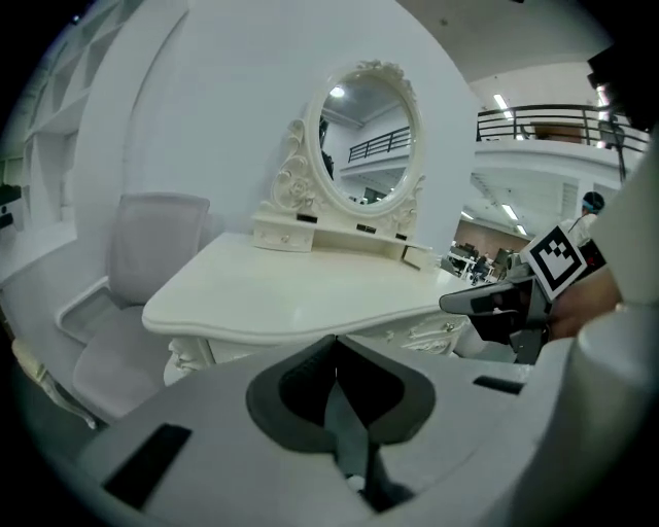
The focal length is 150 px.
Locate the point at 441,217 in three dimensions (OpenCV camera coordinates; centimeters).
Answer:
(63.9, -26.0, 79.1)

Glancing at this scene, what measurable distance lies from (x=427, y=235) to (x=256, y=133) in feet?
3.044

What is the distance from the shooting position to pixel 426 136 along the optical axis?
21.91 inches

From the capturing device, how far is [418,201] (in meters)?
0.669

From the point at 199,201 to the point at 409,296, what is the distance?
0.685 meters

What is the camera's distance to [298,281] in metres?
0.302

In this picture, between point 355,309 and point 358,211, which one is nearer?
point 355,309

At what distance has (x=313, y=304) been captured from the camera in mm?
246

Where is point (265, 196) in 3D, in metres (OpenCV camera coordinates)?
(-0.233, -0.225, 0.484)

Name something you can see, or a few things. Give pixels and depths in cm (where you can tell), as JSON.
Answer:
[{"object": "small drawer", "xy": [418, 256], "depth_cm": 57.7}, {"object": "oval mirror", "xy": [365, 143]}]

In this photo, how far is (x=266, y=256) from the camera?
37.8cm

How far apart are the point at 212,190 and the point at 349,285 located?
54.3 cm

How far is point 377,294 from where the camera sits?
0.322 meters

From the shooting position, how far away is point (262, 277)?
28.5cm

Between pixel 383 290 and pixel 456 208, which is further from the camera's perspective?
pixel 456 208

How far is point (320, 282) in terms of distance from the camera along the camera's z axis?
32.0 centimetres

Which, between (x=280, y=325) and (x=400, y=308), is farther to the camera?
(x=400, y=308)

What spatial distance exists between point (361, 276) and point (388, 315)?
153 millimetres
